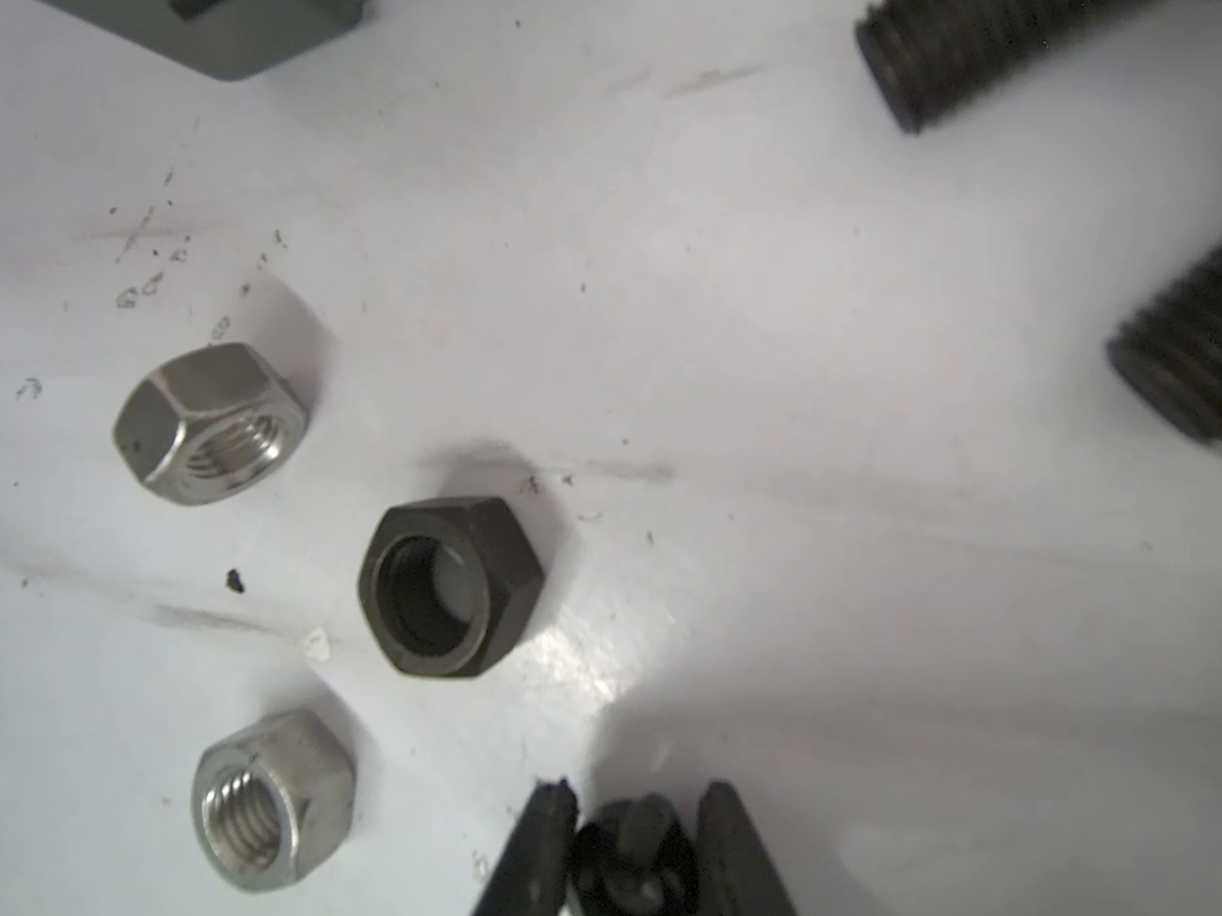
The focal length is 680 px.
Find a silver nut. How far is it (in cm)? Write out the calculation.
Location: (279, 773)
Edge pixels: (240, 732), (311, 870)
Size in pixels = sqrt((311 - 240)**2 + (870 - 732)**2) = 155 px
Physical size ~ 2.4 cm
Depth = focal length * physical size / size in pixels = 680 * 2.4 / 155 = 10.5 cm
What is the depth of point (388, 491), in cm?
11.4
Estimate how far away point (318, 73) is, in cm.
11.6
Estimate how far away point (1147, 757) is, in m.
0.080
